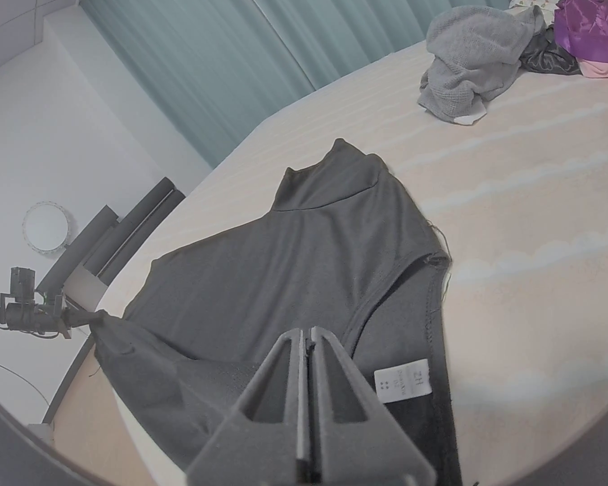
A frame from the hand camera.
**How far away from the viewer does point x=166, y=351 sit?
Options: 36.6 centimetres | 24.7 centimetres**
24.7 centimetres

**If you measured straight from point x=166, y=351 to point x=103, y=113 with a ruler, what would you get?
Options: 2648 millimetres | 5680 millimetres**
2648 millimetres

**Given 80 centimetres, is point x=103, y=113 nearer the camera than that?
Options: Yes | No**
No

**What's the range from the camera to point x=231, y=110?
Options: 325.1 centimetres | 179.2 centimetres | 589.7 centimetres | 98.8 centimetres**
179.2 centimetres

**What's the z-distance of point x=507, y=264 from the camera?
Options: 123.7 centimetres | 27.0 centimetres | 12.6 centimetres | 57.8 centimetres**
12.6 centimetres

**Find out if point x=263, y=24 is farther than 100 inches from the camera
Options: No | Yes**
No

